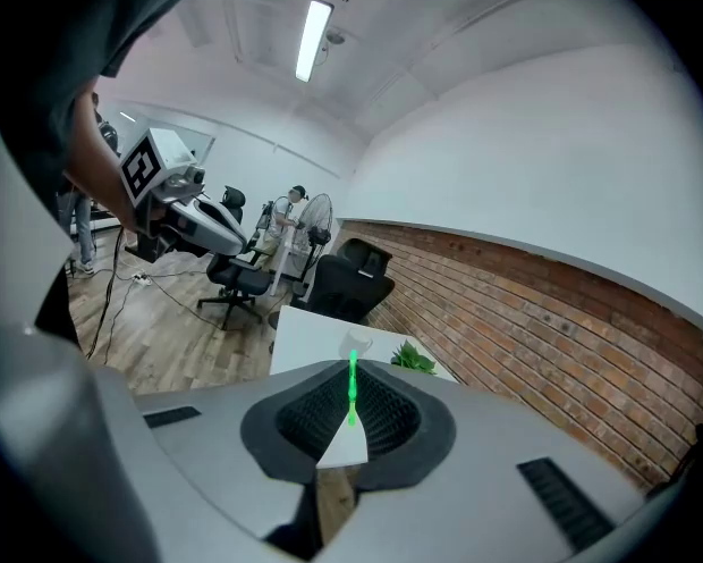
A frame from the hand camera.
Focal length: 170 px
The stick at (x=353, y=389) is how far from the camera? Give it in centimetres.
The distance between the lens and the stick at (x=353, y=389) is 10.3 centimeters.
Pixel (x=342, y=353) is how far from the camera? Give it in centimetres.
The distance between the lens and pixel (x=342, y=353) is 57.2 centimeters.
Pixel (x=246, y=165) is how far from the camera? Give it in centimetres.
The distance between the lens and pixel (x=246, y=165) is 236.0 centimeters.
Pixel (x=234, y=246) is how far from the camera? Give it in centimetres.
The distance between the lens and pixel (x=234, y=246) is 19.5 centimeters.
